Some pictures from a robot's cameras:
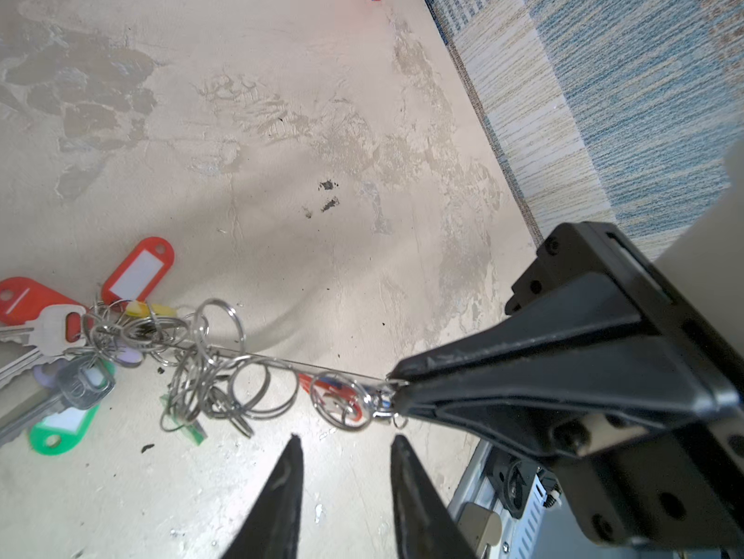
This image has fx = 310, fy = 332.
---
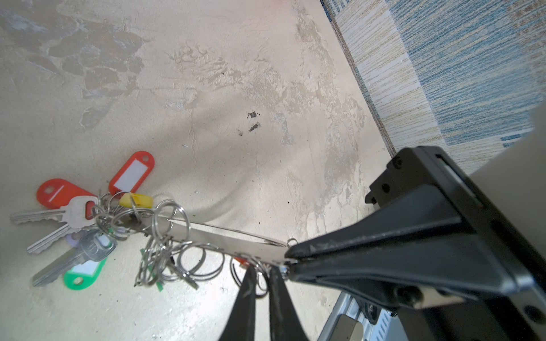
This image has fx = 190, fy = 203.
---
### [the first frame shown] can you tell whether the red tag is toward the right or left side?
left

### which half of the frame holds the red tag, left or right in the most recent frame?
left

